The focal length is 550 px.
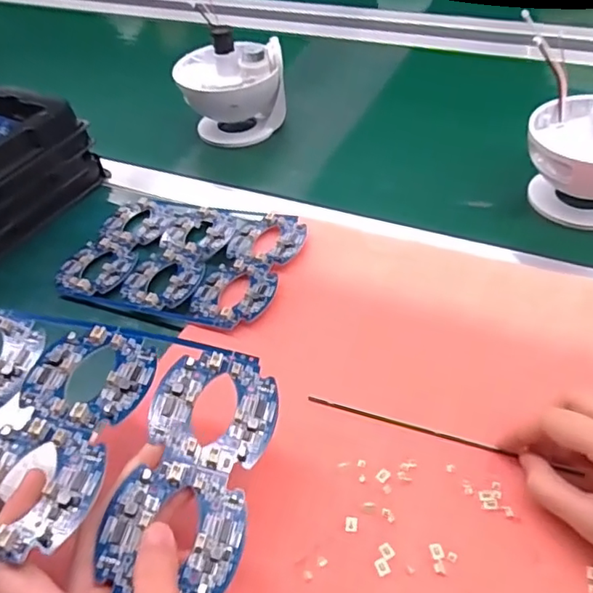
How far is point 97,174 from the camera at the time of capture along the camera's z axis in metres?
0.592

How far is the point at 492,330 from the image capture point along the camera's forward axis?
412mm

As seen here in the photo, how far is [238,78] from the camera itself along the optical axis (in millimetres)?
612

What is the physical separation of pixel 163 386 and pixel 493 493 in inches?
7.79

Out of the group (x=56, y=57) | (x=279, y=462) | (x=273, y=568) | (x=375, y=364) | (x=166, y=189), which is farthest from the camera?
(x=166, y=189)

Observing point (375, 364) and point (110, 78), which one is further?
point (110, 78)

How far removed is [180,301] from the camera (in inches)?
17.58

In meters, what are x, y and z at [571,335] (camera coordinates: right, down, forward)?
(0.201, 0.028, 0.405)

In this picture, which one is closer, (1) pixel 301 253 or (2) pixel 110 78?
(1) pixel 301 253

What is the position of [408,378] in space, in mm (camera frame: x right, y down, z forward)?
(78, 58, 388)

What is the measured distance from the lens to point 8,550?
232 mm

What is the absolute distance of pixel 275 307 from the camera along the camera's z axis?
42.9 centimetres

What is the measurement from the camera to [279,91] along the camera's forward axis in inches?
24.55

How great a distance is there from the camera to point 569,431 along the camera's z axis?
0.288 metres

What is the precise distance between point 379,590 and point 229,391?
13.1 cm

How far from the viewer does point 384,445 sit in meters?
0.350

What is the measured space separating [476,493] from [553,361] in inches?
4.90

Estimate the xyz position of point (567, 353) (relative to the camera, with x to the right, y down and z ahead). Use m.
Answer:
(0.193, 0.041, 0.396)

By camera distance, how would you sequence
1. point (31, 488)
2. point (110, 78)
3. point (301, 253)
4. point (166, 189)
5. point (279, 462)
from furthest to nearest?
point (166, 189) > point (110, 78) > point (301, 253) > point (279, 462) > point (31, 488)

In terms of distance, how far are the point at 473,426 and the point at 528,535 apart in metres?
0.073

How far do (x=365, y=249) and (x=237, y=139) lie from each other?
269mm

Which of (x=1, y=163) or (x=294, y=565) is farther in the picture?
(x=1, y=163)

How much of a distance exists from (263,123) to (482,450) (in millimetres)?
455
